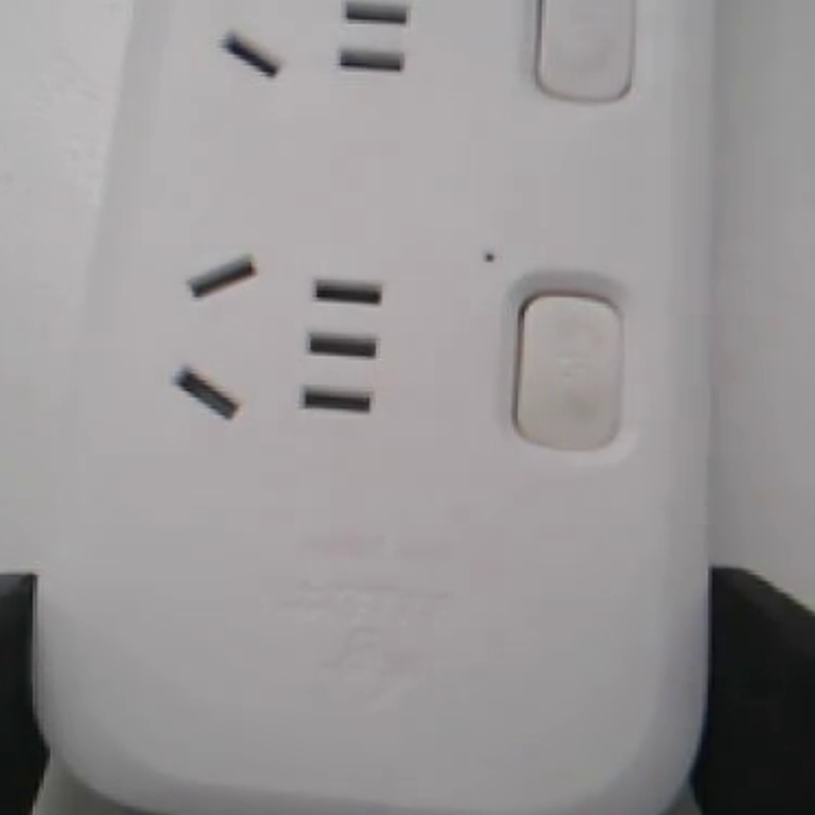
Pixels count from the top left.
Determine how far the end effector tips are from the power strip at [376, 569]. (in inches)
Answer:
0.7 inches
